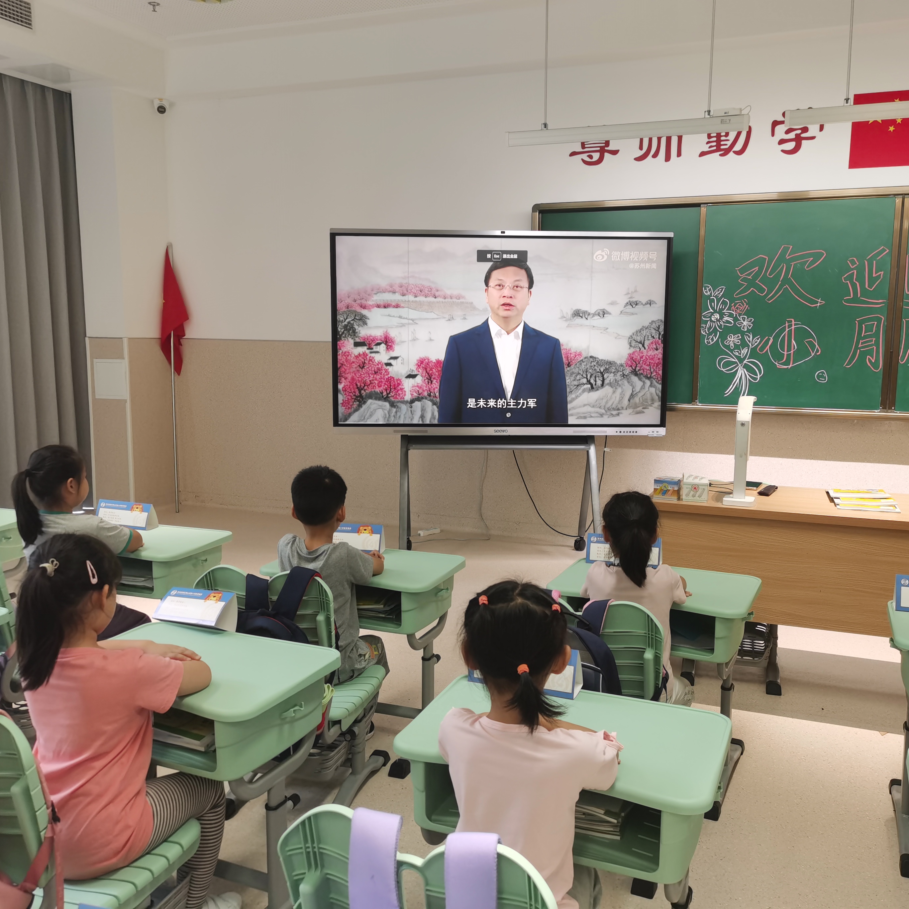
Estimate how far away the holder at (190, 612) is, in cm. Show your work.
Edges: (160, 601), (237, 613)
Physical size ≈ 21.0 cm
Apparent size = √((237 - 160)² + (613 - 601)²) = 78 px
Focal length ≈ 940 px
Depth = focal length · physical size / apparent size = 940 · 21.0 / 78 = 253.1 cm
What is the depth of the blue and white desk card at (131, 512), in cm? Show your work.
Edges: (96, 512), (157, 517)
Physical size ≈ 24.4 cm
Apparent size = √((157 - 96)² + (517 - 512)²) = 61 px
Depth = focal length · physical size / apparent size = 940 · 24.4 / 61 = 376.0 cm
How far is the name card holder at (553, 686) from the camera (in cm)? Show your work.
Edges: (470, 682), (581, 661)
Physical size ≈ 25.9 cm
Apparent size = √((581 - 470)² + (682 - 661)²) = 113 px
Depth = focal length · physical size / apparent size = 940 · 25.9 / 113 = 215.5 cm
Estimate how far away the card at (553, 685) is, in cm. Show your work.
Edges: (469, 681), (581, 661)
Physical size ≈ 26.0 cm
Apparent size = √((581 - 469)² + (681 - 661)²) = 114 px
Depth = focal length · physical size / apparent size = 940 · 26.0 / 114 = 214.4 cm
